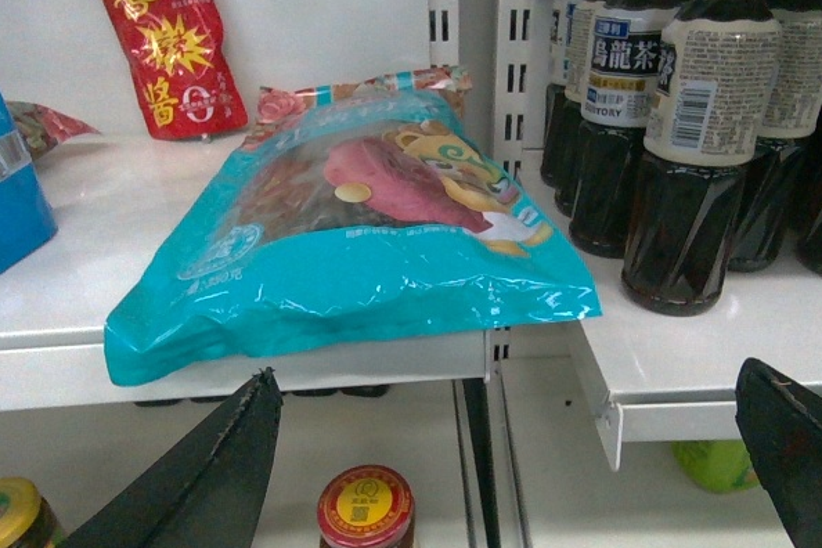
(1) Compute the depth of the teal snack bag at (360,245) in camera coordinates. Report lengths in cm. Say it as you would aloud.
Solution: Twenty-six centimetres.
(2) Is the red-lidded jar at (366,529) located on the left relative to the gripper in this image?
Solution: Yes.
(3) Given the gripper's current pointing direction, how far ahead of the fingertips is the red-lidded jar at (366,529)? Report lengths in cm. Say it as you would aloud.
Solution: Eighteen centimetres.
